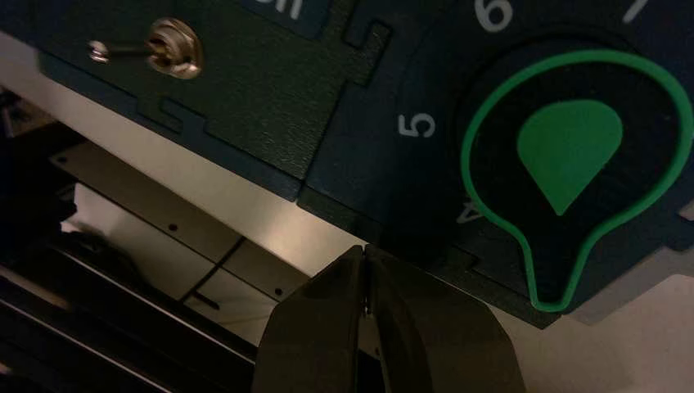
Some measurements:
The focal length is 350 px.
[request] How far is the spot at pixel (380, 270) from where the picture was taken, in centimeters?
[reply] 10.9 cm, roughly.
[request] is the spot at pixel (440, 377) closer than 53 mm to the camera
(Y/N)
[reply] N
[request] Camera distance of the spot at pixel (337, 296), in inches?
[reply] It's roughly 3.6 in from the lens.
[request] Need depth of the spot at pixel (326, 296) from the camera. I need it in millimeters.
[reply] 90 mm from the camera.
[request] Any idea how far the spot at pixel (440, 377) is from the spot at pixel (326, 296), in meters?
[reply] I get 0.034 m.
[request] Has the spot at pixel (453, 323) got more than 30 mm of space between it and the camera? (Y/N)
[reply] Y
